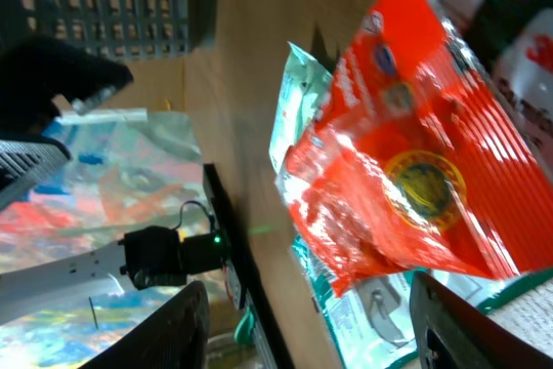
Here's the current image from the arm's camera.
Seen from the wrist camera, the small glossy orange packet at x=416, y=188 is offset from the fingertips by 4.1 cm to the right.
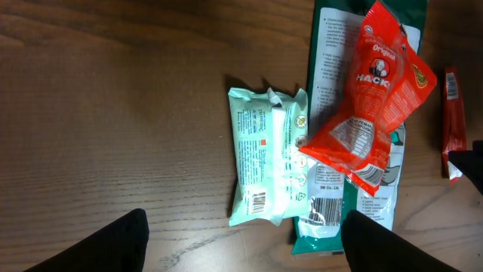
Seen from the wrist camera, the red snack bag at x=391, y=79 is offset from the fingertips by 12.9 cm to the right.
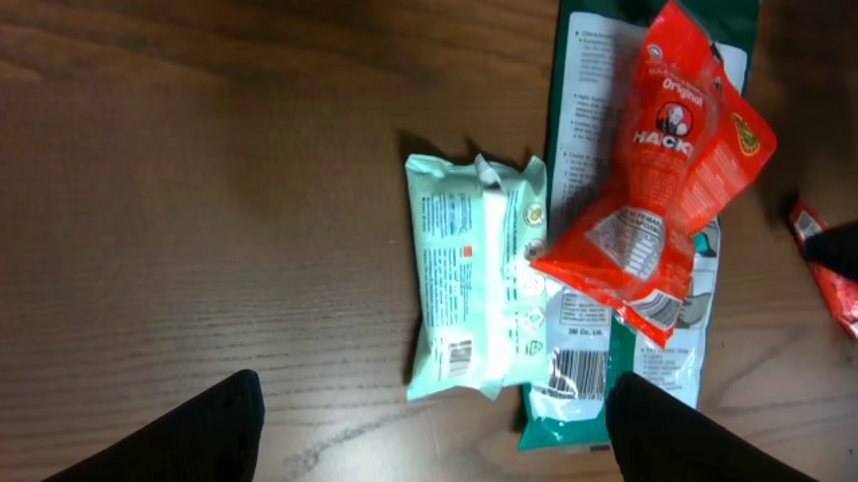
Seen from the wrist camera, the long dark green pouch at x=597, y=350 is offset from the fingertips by 10.1 cm to the right.
